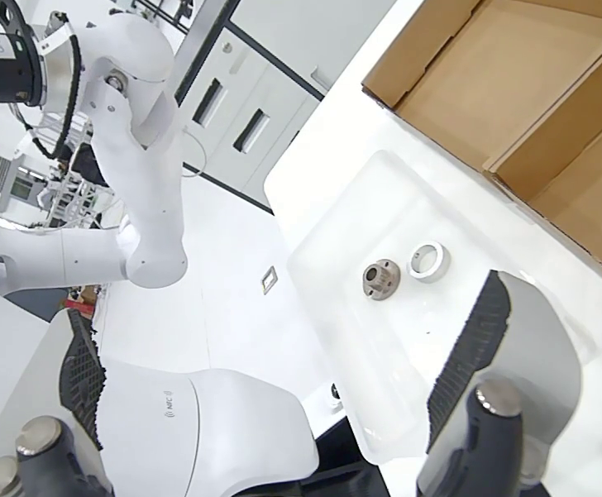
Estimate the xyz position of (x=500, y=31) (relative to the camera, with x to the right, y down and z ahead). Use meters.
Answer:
(0.263, -0.290, 0.548)

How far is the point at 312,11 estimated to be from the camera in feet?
3.267

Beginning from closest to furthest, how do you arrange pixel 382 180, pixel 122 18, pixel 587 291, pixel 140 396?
pixel 587 291 < pixel 122 18 < pixel 140 396 < pixel 382 180

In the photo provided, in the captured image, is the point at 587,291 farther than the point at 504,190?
No

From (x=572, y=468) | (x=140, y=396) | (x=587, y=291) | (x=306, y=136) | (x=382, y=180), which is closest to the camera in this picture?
(x=572, y=468)

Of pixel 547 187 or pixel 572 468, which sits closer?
pixel 572 468

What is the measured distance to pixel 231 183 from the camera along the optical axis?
3.913 ft

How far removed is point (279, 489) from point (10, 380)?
0.350 meters

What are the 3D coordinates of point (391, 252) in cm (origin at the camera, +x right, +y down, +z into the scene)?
(11.5, 0.7, 54.2)

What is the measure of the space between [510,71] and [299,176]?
0.448 metres

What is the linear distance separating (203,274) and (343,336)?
2486 millimetres

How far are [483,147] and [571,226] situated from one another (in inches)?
6.31

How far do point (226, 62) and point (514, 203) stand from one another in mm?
780

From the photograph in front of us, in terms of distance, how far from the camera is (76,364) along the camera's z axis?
0.097m

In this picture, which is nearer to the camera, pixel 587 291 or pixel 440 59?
pixel 587 291

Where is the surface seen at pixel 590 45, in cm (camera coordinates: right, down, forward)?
(30.8, -21.8, 43.3)

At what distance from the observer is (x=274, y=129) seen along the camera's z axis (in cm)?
111.9

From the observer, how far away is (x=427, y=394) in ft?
1.360

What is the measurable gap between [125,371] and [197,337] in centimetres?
220.8

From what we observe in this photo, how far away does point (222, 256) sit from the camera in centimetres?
268.7

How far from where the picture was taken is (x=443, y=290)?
0.453 m

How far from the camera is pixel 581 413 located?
0.304m

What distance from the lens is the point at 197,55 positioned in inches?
37.23
